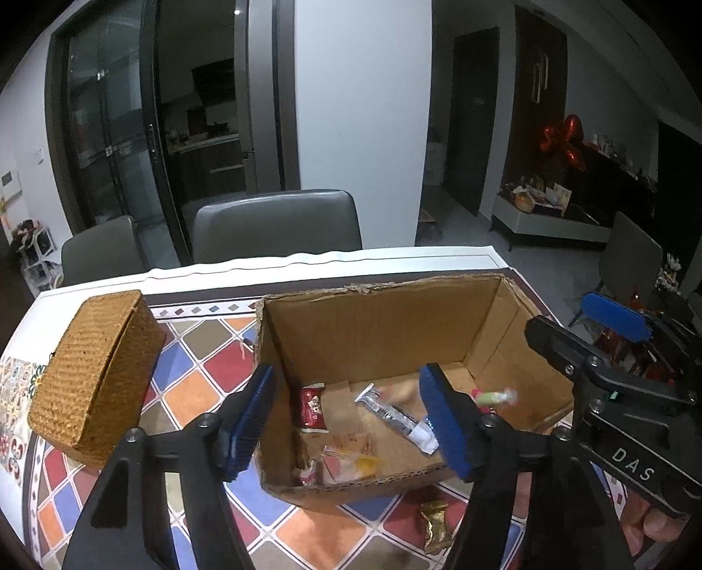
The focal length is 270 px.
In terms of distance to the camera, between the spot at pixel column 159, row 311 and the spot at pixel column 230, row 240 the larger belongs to the spot at pixel column 230, row 240.
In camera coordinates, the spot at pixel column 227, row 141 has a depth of 246.5 cm.
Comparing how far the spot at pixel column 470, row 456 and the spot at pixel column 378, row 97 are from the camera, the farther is the spot at pixel column 378, row 97.
